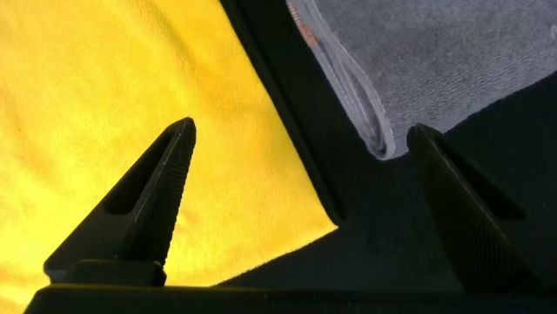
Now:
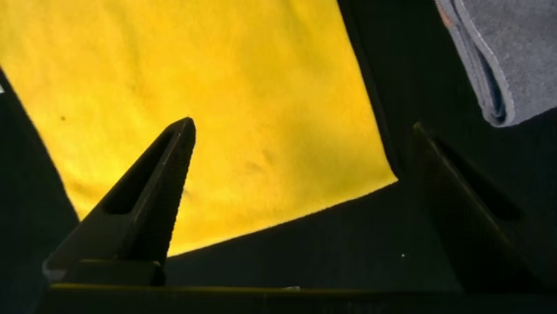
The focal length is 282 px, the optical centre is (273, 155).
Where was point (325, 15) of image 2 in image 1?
[225, 51]
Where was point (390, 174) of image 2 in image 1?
[328, 221]
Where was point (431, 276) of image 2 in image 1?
out of view
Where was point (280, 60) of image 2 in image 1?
[183, 108]
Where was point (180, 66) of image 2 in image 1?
[72, 128]
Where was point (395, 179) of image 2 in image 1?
[334, 226]
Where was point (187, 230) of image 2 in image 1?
hidden
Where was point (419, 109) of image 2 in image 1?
[352, 145]
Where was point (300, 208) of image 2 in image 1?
[234, 266]
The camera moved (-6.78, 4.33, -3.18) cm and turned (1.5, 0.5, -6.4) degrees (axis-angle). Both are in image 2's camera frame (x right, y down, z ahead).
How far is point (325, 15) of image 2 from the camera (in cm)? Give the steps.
Match in image 1: (225, 51)
Lens distortion: small
Without the rotation = (225, 51) rotated by (-1.5, -0.5, 6.4) degrees = (234, 54)
Shift in x = 234 - 325 = -91 px
Pixels from centre = 234 - 273 = -39 px
Depth = (focal length * move right - pixels from centre * move ahead) / shift = (282 * (-6.78) - (-39) * (-3.18)) / (-91) = (-1911.96 - 124.02) / (-91) = -2035.98 / (-91) = 22.4 cm
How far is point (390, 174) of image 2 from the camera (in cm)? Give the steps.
Match in image 1: (328, 221)
Lens distortion: small
Without the rotation = (328, 221) rotated by (-1.5, -0.5, 6.4) degrees = (318, 234)
Shift in x = 318 - 390 = -72 px
Pixels from centre = 318 - 273 = 45 px
Depth = (focal length * move right - pixels from centre * move ahead) / shift = (282 * (-6.78) - 45 * (-3.18)) / (-72) = (-1911.96 - (-143.1)) / (-72) = -1768.86 / (-72) = 24.6 cm
